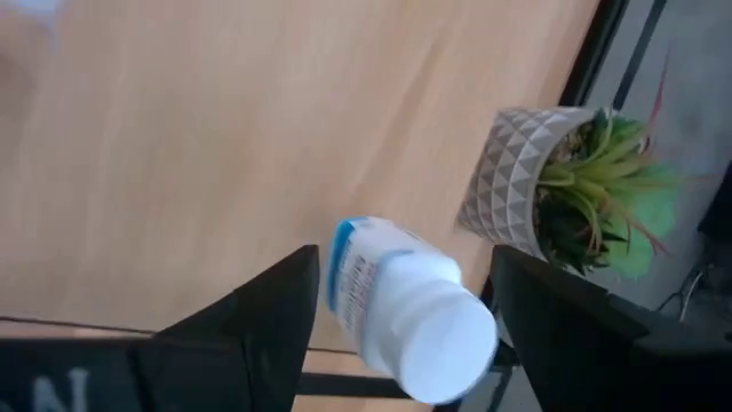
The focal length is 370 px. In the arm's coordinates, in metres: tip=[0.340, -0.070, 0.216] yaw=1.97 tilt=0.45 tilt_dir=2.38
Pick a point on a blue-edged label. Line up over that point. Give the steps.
Blue-edged label: at (357, 270)
Spot straight below the gripper: (320, 215)
Offset right in the image ≈ 0.002 m
Offset up in the image ≈ -0.013 m
Image right, in the arm's axes = (cos(yaw), sin(yaw)) = (cos(1.97), sin(1.97)) = (-0.389, 0.921)
Image up, in the arm's axes = (-sin(yaw), cos(yaw)) = (-0.921, -0.389)
Move = offset right · image right + offset up · image up = 0.002 · (-0.389, 0.921) + (-0.013) · (-0.921, -0.389) = (0.011, 0.007) m
New position = tip + move = (0.340, -0.070) + (0.011, 0.007) = (0.351, -0.063) m
Distance to move = √(0.011² + 0.007²) = 0.013 m
Already lined up (within 0.02 m)? 0.013 < 0.02, so yes
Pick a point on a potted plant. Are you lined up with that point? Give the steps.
Potted plant: at (572, 182)
Spot straight below the gripper: (320, 215)
Offset right in the image ≈ 0.180 m
Offset up in the image ≈ 0.009 m
Image right, in the arm's axes = (cos(yaw), sin(yaw)) = (cos(1.97), sin(1.97)) = (-0.389, 0.921)
Image up, in the arm's axes = (-sin(yaw), cos(yaw)) = (-0.921, -0.389)
Move = offset right · image right + offset up · image up = 0.180 · (-0.389, 0.921) + 0.009 · (-0.921, -0.389) = (-0.078, 0.162) m
New position = tip + move = (0.340, -0.070) + (-0.078, 0.162) = (0.262, 0.092) m
Distance to move = √((-0.078)² + 0.162²) = 0.180 m
Lined up (within 0.02 m)? 0.180 ≥ 0.02, so no
